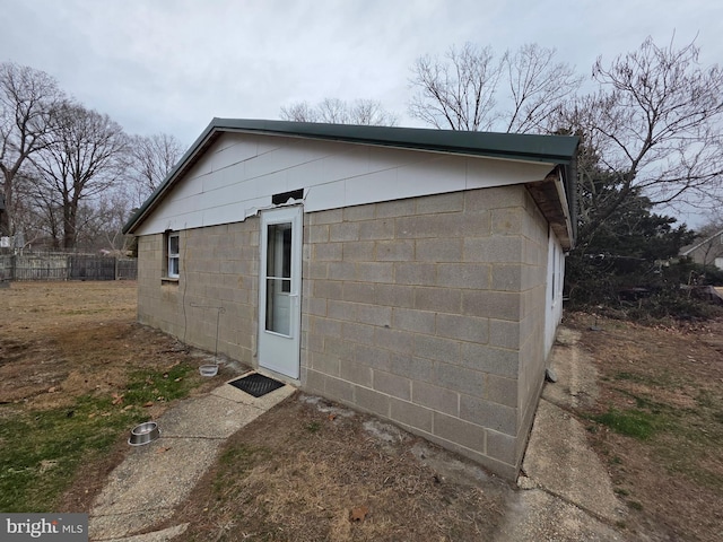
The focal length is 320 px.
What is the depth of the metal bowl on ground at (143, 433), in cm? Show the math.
Endpoints: (127, 441), (159, 429)
Actual span: about 32.5 cm
Span in the image = sqrt((159 - 127)^2 + (441 - 429)^2) = 34 px
Distance = focal length * actual span / span in the image = 320 * 32.5 / 34 = 305.9 cm
